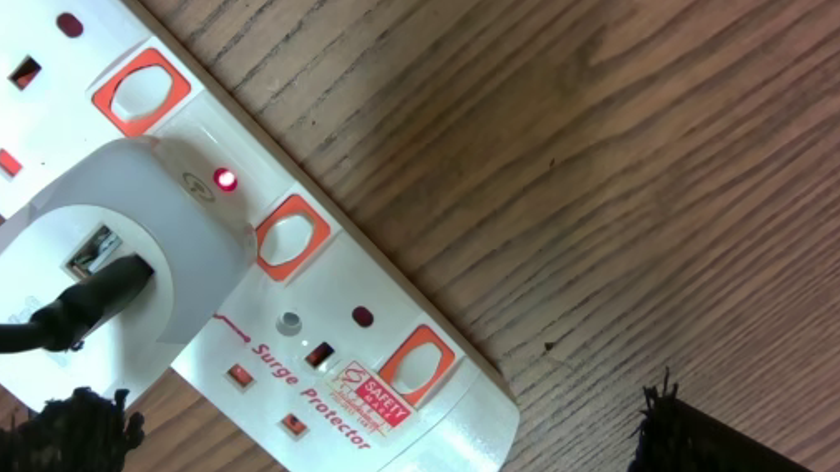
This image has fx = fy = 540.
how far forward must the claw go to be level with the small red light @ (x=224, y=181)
6.7 centimetres.

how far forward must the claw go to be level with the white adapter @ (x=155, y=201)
3.5 centimetres.

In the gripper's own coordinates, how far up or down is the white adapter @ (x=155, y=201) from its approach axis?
Up: 2.8 centimetres.

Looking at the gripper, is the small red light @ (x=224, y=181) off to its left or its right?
Left.

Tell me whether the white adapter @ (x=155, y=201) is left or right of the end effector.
Left.

